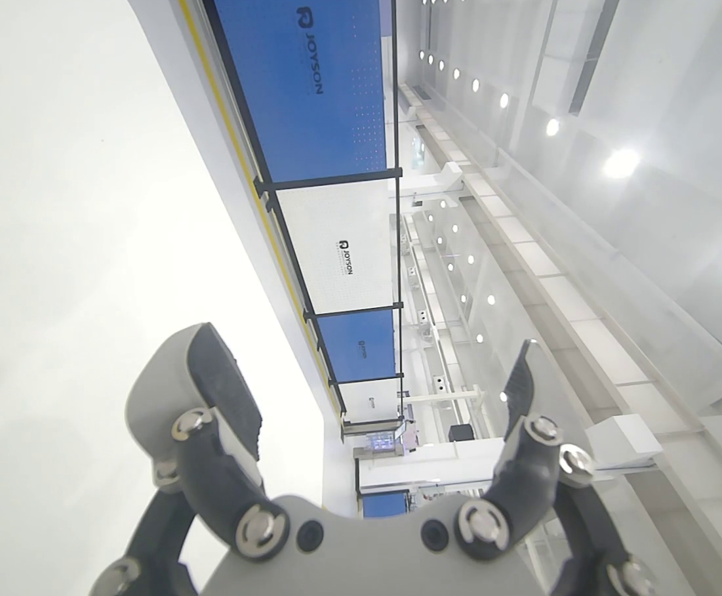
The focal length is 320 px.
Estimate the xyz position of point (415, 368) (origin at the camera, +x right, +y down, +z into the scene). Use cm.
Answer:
(117.6, 152.7, 623.8)

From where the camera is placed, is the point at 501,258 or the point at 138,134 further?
the point at 501,258

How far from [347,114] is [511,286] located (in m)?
4.27

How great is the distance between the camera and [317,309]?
2.74 m

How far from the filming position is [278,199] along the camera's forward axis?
7.143ft

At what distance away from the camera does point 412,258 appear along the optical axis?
298.23 inches

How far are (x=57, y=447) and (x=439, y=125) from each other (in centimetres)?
1011.1

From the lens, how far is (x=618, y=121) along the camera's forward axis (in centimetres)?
448.7

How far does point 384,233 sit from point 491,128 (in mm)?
6928

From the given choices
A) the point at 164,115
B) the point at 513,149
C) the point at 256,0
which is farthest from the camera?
the point at 513,149

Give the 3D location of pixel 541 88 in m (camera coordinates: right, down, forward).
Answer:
(3.559, -4.094, 6.035)

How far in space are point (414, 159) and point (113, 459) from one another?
29.995 feet

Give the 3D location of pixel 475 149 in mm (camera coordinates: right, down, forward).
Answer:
(2801, -3594, 7505)

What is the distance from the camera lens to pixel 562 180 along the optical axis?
17.436ft

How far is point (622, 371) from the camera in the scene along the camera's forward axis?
3.47 meters

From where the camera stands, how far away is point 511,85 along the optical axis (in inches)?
267.85

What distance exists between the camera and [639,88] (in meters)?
4.25

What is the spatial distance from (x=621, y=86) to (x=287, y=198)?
18.368 feet

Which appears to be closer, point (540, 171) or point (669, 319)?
point (669, 319)

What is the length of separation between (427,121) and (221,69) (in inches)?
324.31

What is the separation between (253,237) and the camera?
2073 mm

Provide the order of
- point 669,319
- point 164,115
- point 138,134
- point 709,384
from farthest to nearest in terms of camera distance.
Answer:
point 669,319, point 709,384, point 164,115, point 138,134

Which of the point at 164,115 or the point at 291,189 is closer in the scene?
the point at 164,115
